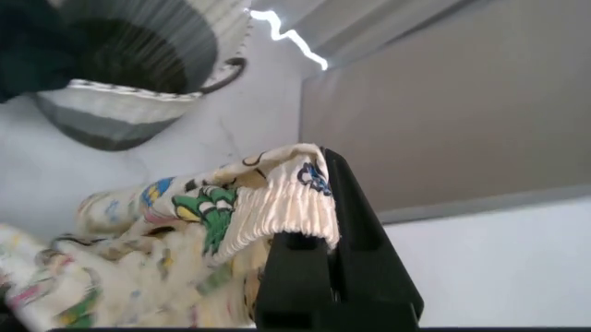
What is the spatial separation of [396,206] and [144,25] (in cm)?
97.7

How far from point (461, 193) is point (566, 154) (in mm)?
282

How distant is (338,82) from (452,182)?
2.345 ft

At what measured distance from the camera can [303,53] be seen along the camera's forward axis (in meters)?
1.635

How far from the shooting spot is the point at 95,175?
811 mm

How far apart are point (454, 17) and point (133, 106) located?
1.214m

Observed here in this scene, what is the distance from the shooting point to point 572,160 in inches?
31.28

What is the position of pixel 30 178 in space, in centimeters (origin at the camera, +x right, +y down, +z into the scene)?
(-63.7, 3.3, 71.2)

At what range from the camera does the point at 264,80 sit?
4.535 feet

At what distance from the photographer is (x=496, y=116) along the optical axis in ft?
3.120

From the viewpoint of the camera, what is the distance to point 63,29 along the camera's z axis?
444 millimetres

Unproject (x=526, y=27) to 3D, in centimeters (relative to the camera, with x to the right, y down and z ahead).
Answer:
(78.3, -46.2, 98.5)

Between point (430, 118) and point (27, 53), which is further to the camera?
point (430, 118)

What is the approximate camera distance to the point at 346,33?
1589 mm

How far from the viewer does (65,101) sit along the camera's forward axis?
0.494m

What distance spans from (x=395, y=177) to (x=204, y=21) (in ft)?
2.657

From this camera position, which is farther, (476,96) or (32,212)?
(476,96)

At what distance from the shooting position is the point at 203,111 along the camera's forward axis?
3.604ft

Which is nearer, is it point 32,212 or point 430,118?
point 32,212

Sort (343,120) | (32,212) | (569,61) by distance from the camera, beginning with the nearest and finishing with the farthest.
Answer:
(32,212)
(569,61)
(343,120)

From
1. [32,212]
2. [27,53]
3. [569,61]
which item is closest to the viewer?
[27,53]

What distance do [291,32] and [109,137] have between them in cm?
120.8

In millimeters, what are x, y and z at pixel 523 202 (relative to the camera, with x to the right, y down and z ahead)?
(650, 107, 830)
